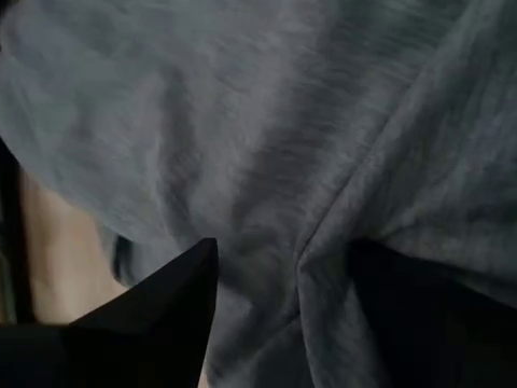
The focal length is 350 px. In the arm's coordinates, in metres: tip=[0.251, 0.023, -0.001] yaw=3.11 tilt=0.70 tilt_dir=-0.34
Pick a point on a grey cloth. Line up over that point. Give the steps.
Grey cloth: pixel (285, 127)
Where the gripper would land: (295, 257)
Error right in the picture ≈ -0.001 m
Error up in the picture ≈ 0.040 m
Picture right, in the arm's axes = (cos(yaw), sin(yaw)) = (cos(3.11), sin(3.11)) = (-1.000, 0.032)
Picture up, in the arm's axes = (-sin(yaw), cos(yaw)) = (-0.032, -1.000)
Move = error right × picture right + error up × picture up = -0.001 × (-1.000, 0.032) + 0.040 × (-0.032, -1.000) = (0.000, -0.040) m
Goal = tip + move = (0.251, 0.023) + (0.000, -0.040) = (0.251, -0.017) m
Distance to move = √(0.000² + (-0.040)²) = 0.040 m
Already lined up (within 0.02 m)? 0.040 ≥ 0.02, so no
